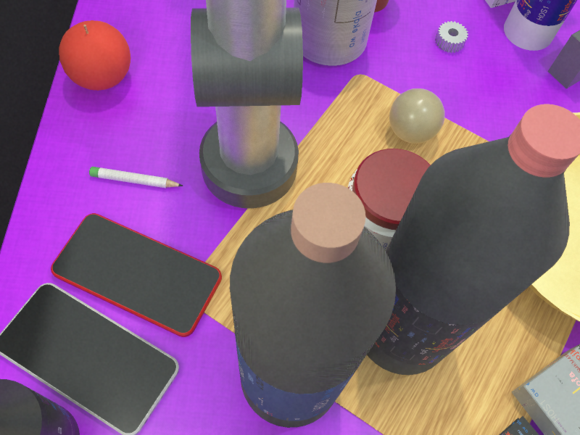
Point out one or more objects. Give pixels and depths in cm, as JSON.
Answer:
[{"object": "pen", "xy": [132, 177], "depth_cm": 59.3}, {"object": "ball", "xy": [417, 115], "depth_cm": 59.2}, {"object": "bottle", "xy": [308, 304], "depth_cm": 27.0}]

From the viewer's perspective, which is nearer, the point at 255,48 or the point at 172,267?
the point at 255,48

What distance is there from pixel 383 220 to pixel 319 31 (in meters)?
0.26

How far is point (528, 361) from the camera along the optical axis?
21.15 inches

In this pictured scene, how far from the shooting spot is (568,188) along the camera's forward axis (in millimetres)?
617

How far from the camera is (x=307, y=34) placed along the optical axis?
647 mm

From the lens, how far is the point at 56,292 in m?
0.54

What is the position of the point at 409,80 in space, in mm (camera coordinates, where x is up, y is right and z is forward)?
(157, 137, 680)

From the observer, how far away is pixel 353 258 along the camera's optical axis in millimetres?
262

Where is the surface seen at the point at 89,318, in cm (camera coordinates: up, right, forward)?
(-9.0, -17.8, 52.9)

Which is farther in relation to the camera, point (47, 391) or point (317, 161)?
point (317, 161)

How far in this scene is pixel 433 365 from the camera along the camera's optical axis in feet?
1.68

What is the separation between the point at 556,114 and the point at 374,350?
11.39 inches

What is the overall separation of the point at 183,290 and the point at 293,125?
22.0 centimetres

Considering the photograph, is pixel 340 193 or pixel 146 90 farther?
pixel 146 90

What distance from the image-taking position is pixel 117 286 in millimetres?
541

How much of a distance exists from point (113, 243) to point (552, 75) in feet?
1.73

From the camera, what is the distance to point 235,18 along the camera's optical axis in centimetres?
40.1
